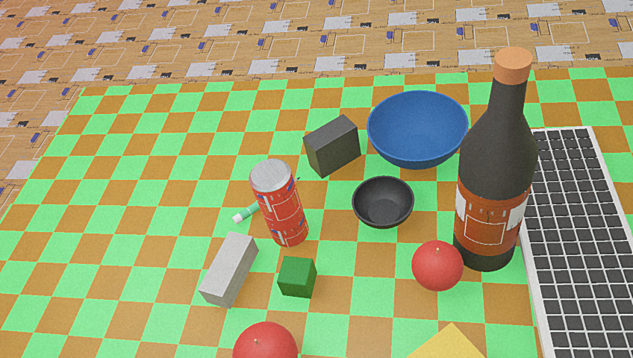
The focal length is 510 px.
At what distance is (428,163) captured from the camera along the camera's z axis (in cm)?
69.6

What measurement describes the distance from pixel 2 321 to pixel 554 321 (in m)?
0.715

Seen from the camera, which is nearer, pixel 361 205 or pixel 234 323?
pixel 234 323

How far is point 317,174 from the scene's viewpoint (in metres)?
0.777

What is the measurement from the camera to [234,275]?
65.0 cm

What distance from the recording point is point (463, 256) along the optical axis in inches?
24.82

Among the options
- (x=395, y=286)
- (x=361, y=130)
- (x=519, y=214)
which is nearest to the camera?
(x=519, y=214)

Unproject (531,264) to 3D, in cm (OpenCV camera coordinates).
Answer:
(26.0, 10.4, 61.4)

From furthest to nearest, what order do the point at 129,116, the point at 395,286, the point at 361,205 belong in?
the point at 129,116 > the point at 361,205 > the point at 395,286

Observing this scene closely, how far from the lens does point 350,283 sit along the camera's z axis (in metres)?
0.653

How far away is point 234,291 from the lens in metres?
0.658

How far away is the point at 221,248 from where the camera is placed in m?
0.676

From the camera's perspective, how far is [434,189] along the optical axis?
2.380 ft

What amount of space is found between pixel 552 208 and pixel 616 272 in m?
0.108

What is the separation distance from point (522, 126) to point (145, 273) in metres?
0.529

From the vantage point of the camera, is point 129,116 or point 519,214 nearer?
point 519,214

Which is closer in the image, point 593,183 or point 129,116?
point 593,183

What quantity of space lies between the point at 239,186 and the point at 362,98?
0.856ft

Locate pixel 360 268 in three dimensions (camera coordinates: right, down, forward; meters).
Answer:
(0.058, 0.118, 0.664)

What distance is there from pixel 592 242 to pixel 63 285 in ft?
2.332

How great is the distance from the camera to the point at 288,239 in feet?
2.241

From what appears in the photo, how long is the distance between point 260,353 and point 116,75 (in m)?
2.144

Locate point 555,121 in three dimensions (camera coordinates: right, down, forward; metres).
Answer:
(0.363, -0.088, 0.768)
